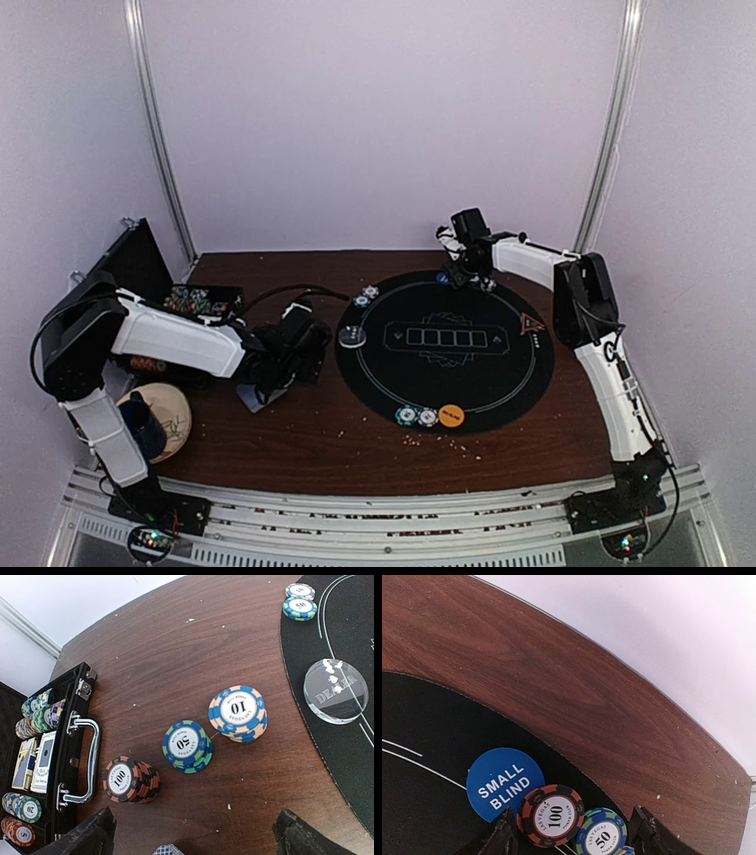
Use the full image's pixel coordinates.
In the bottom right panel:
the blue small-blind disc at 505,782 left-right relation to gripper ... left
